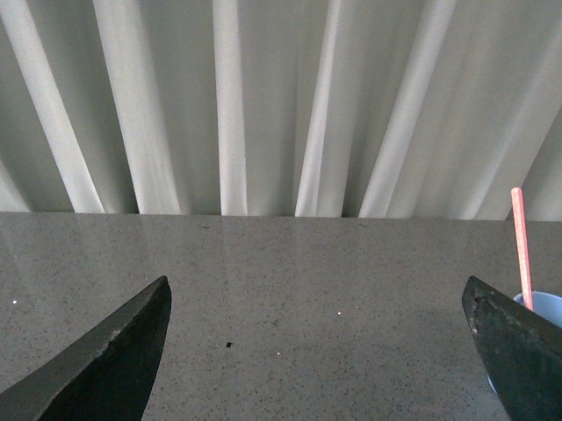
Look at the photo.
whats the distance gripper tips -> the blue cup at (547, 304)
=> 33.0cm.
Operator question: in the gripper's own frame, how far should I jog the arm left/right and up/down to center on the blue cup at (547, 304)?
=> 23.9cm right, then 16.3cm down.
